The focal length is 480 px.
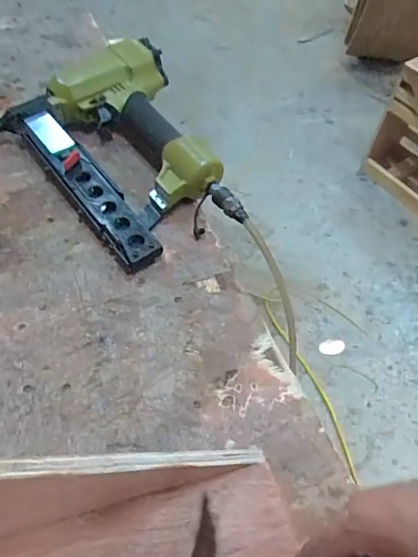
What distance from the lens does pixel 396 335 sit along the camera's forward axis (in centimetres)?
134.5

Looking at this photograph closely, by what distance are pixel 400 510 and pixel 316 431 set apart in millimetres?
141

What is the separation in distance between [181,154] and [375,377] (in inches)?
37.24

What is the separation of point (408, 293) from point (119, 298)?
1.156 metres

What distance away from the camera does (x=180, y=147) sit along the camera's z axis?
56.1 cm

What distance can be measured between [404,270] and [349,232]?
0.209 metres

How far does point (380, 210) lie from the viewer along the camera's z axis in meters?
1.611

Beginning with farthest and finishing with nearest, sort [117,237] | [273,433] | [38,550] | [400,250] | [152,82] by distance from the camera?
[400,250] → [152,82] → [117,237] → [273,433] → [38,550]

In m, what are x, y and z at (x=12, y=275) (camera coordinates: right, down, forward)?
(-0.211, -0.003, 0.511)

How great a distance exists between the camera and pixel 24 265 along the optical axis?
52.1 cm

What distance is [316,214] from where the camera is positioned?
5.173 feet

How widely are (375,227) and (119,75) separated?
1.171 m

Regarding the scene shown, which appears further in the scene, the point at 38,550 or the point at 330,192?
the point at 330,192

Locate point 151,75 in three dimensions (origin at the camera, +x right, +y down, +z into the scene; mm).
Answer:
(-78, -274, 648)

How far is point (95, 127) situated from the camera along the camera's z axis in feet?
2.075

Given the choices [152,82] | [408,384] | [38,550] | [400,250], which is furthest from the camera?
[400,250]

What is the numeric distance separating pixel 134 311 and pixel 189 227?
12.7 cm

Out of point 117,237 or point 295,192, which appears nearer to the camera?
point 117,237

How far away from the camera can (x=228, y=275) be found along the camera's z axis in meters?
0.531

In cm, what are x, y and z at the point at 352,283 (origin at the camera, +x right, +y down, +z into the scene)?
(43.1, 1.5, 143.3)

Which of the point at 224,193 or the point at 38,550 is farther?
the point at 224,193

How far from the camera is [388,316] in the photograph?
1377 millimetres

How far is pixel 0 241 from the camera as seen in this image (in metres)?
0.535
